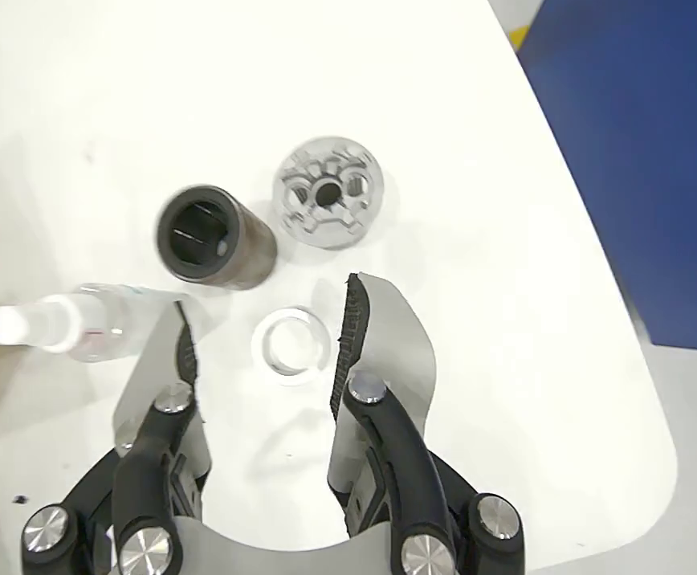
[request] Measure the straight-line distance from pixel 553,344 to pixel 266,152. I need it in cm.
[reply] Roughly 22.2 centimeters
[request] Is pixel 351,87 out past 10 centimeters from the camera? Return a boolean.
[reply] True
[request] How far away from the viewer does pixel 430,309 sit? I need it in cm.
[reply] Roughly 24.6 centimeters
